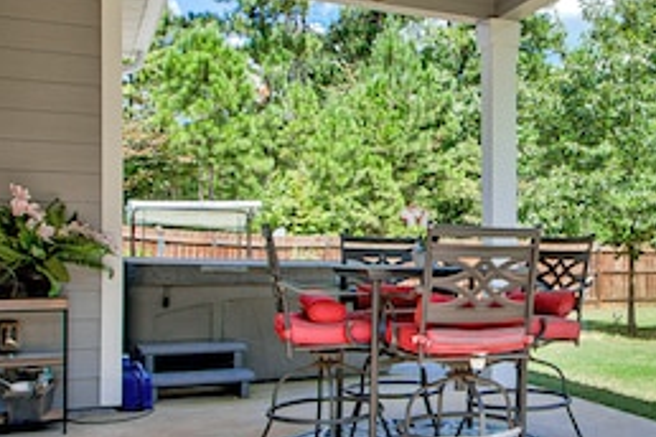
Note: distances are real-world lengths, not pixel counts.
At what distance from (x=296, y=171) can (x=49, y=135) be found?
9435mm

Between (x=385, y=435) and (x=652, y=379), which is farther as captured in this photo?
(x=652, y=379)

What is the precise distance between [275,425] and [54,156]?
1.99 meters

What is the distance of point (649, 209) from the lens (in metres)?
9.81

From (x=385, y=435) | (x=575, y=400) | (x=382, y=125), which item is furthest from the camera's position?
(x=382, y=125)

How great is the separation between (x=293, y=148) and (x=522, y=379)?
11.3m

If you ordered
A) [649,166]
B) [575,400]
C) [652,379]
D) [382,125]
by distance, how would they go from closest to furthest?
[575,400] → [652,379] → [649,166] → [382,125]

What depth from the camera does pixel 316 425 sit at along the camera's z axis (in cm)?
406

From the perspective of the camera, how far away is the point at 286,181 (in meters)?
14.4

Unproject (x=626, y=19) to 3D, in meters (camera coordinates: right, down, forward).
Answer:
(4.11, -2.78, 11.06)

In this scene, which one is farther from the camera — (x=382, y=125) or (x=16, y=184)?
(x=382, y=125)

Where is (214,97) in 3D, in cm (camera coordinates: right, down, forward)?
(-167, -190, 1416)

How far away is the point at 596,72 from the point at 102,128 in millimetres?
7351

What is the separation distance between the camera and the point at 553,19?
56.7 feet

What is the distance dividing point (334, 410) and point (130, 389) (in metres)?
1.36

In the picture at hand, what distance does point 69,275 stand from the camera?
5088mm

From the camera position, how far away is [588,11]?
1148 cm

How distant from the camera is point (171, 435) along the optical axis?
438 cm

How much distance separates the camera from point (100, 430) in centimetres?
459

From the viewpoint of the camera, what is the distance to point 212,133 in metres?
14.0

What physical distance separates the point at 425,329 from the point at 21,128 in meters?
2.90

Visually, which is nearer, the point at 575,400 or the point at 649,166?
the point at 575,400

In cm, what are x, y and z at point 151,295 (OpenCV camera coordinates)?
(-108, 51, 573)
